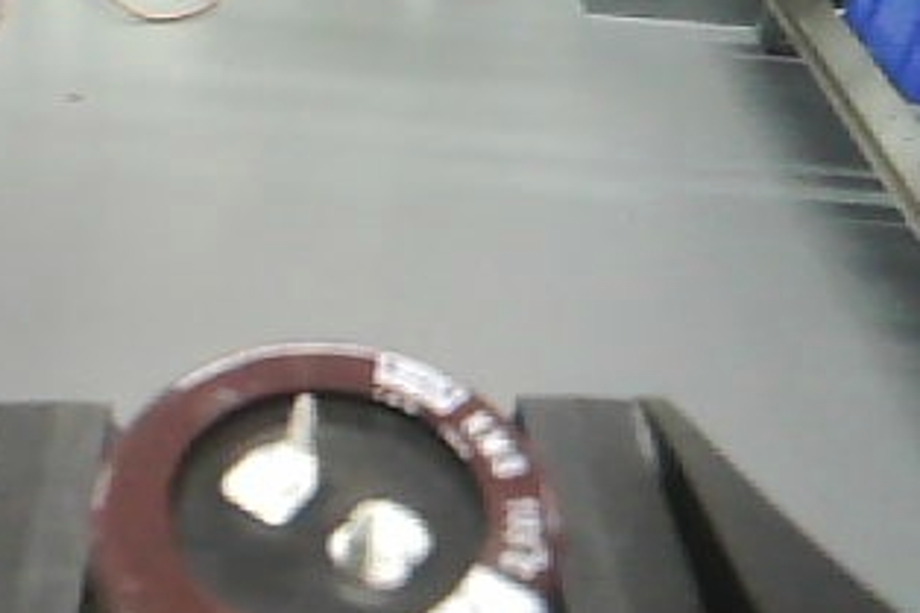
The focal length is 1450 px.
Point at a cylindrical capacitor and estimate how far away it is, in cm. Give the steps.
Location: (326, 526)
Edges: (98, 604), (546, 604)
Size in pixels = 546 - 98 = 448 px
Real size ≈ 2.7 cm
Distance = focal length * real size / size in pixels = 1450 * 2.7 / 448 = 8.7 cm
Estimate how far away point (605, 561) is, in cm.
9.9
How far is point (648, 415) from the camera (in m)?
0.116
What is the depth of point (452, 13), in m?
2.784
